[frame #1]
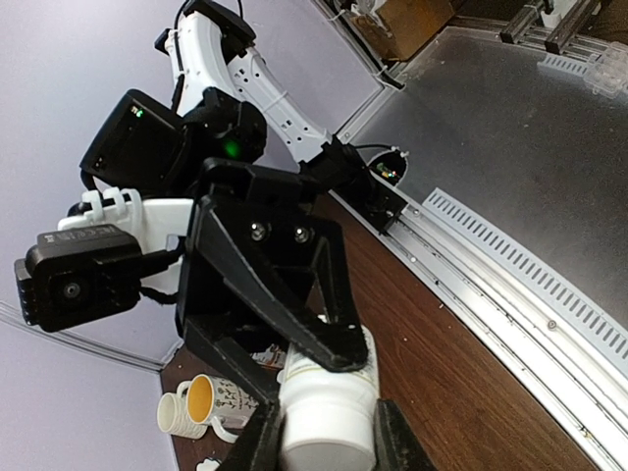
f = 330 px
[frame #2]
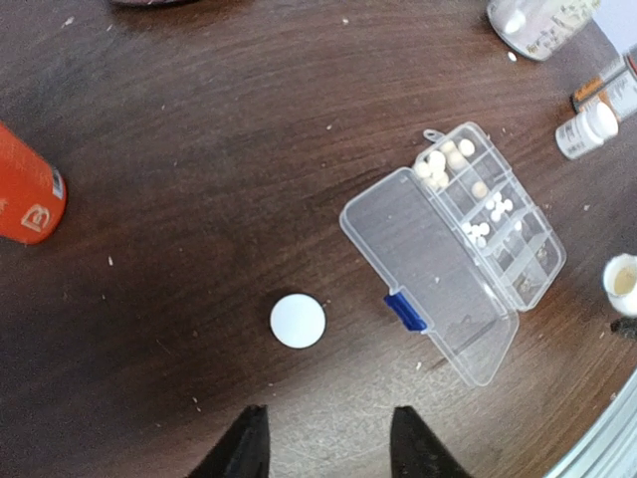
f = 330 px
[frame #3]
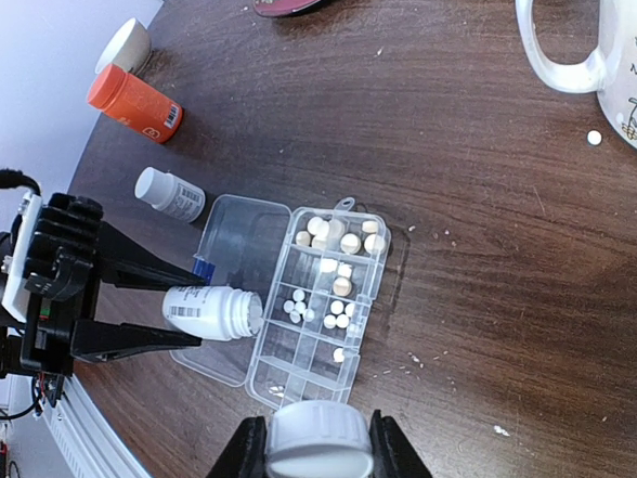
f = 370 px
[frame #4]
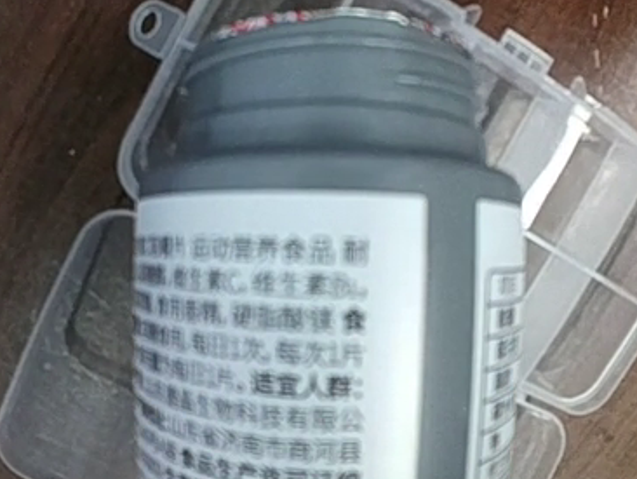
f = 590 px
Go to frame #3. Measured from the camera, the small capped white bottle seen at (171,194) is 11 in away.
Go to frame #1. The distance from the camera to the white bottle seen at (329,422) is 3 in.
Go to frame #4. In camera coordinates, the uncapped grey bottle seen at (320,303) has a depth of 2 in.
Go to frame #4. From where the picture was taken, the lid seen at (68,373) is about 6 in away.
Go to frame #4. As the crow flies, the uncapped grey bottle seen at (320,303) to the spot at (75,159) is 4 in.
